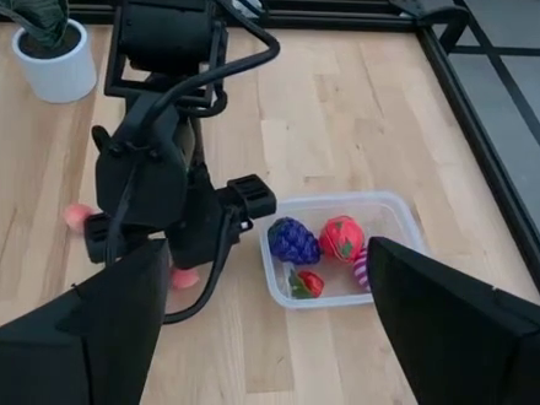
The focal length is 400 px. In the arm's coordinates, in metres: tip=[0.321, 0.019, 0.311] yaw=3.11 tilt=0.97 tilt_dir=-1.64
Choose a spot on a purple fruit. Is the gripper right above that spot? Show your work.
Purple fruit: pixel (296, 239)
Spot straight below the gripper: (224, 399)
Error right in the image ~ 0.073 m
Error up in the image ~ 0.146 m
Image right, in the arm's axes = (cos(yaw), sin(yaw)) = (cos(3.11), sin(3.11)) = (-1.000, 0.032)
Image up, in the arm's axes = (-sin(yaw), cos(yaw)) = (-0.032, -1.000)
Move = error right * image right + error up * image up = 0.073 * (-1.000, 0.032) + 0.146 * (-0.032, -1.000) = (-0.078, -0.144) m
Target = tip + move = (0.321, 0.019) + (-0.078, -0.144) = (0.243, -0.125) m
Distance to move = sqrt((-0.078)**2 + (-0.144)**2) = 0.164 m
Lined up (within 0.02 m)? 0.164 >= 0.02, so no
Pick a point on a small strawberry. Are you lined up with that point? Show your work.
Small strawberry: pixel (306, 284)
Spot straight below the gripper: (224, 399)
Error right in the image ~ 0.084 m
Error up in the image ~ 0.106 m
Image right, in the arm's axes = (cos(yaw), sin(yaw)) = (cos(3.11), sin(3.11)) = (-1.000, 0.032)
Image up, in the arm's axes = (-sin(yaw), cos(yaw)) = (-0.032, -1.000)
Move = error right * image right + error up * image up = 0.084 * (-1.000, 0.032) + 0.106 * (-0.032, -1.000) = (-0.087, -0.103) m
Target = tip + move = (0.321, 0.019) + (-0.087, -0.103) = (0.234, -0.084) m
Distance to move = sqrt((-0.087)**2 + (-0.103)**2) = 0.135 m
Lined up (within 0.02 m)? 0.135 >= 0.02, so no
